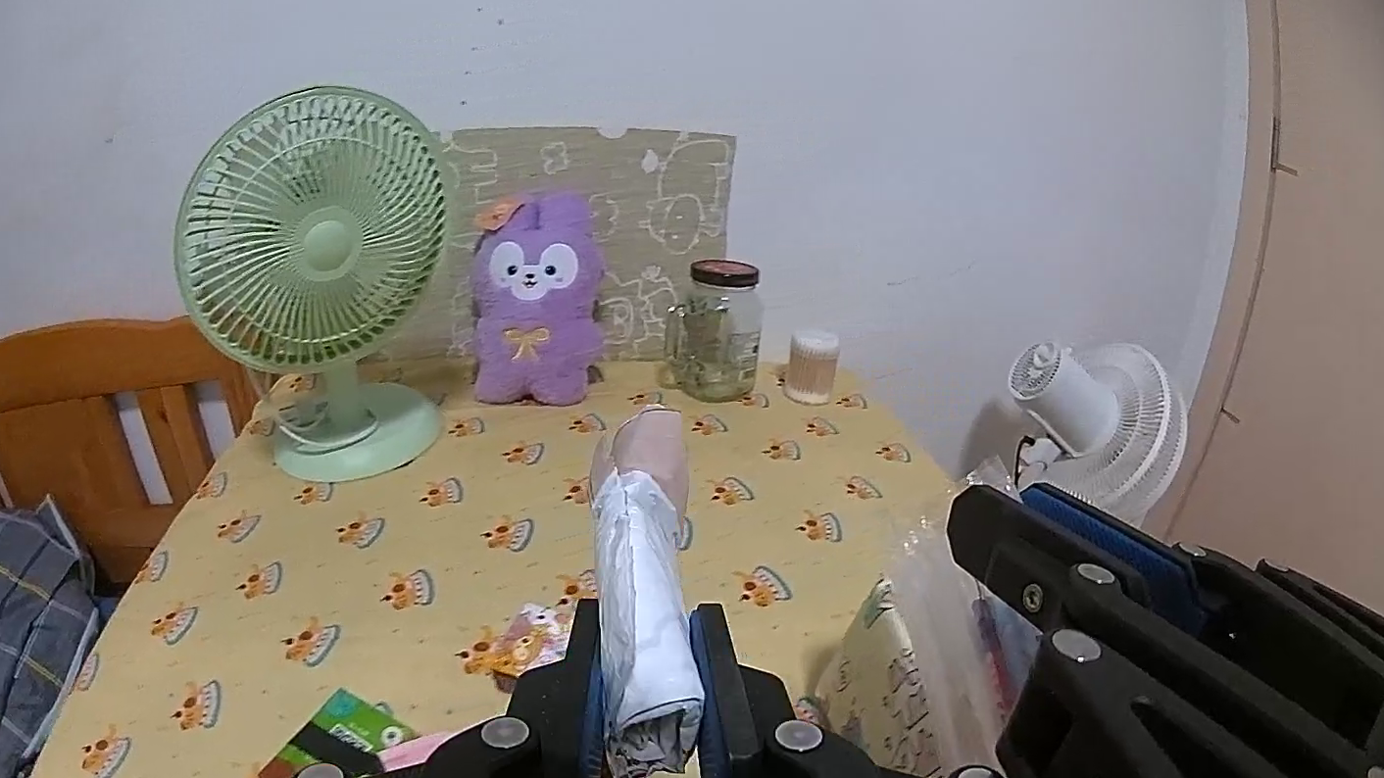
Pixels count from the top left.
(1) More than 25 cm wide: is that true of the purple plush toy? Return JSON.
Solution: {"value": false}
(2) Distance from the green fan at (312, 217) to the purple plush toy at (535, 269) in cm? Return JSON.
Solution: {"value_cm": 26.8}
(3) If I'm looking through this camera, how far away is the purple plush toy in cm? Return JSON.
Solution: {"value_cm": 57.8}
